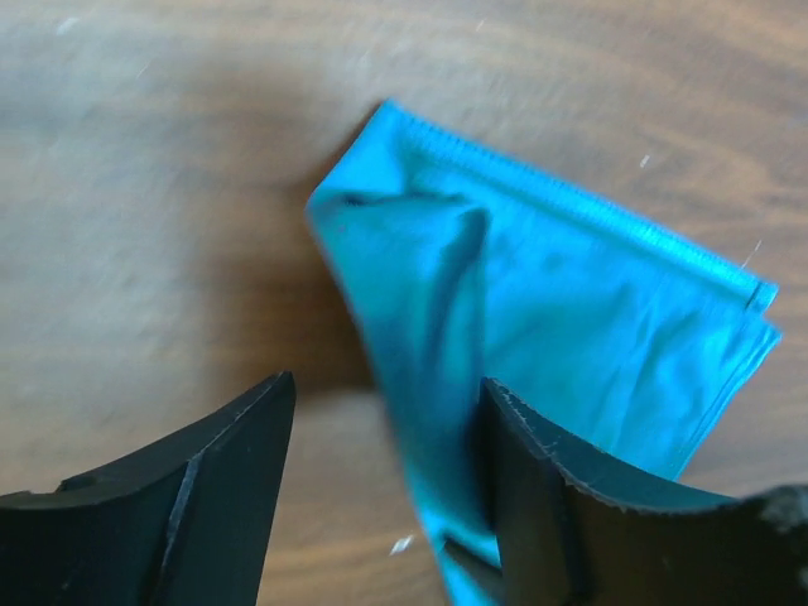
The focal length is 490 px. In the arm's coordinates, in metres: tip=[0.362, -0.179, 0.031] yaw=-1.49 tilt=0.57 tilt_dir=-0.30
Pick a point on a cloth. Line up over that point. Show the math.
Cloth: pixel (477, 268)
Spot straight below the gripper: (378, 373)
Offset right in the picture ~ 0.033 m
Offset up in the picture ~ 0.032 m
Picture right, in the arm's axes = (cos(yaw), sin(yaw)) = (cos(-1.49), sin(-1.49)) = (0.081, -0.997)
Picture up, in the arm's axes = (-sin(yaw), cos(yaw)) = (0.997, 0.081)
Move = offset right * picture right + offset up * picture up = 0.033 * (0.081, -0.997) + 0.032 * (0.997, 0.081) = (0.035, -0.030) m
New position = tip + move = (0.362, -0.179) + (0.035, -0.030) = (0.397, -0.209) m
Distance to move = sqrt(0.035**2 + (-0.030)**2) = 0.046 m
Lined up before the move (within 0.02 m)? 0.046 >= 0.02, so no
